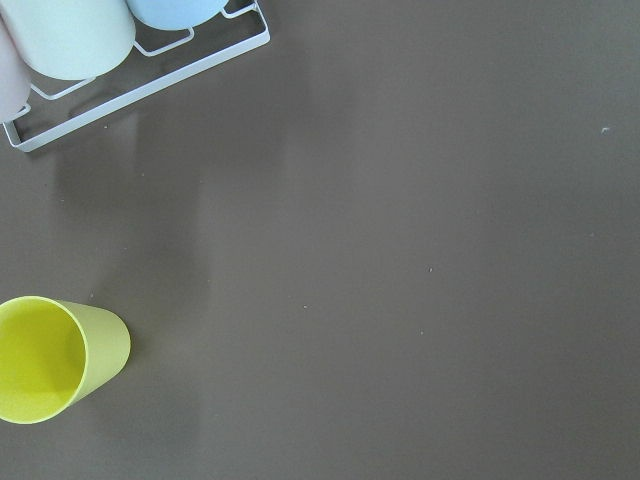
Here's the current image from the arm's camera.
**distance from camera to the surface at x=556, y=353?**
13.6 inches

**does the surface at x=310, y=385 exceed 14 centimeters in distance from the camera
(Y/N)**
Y

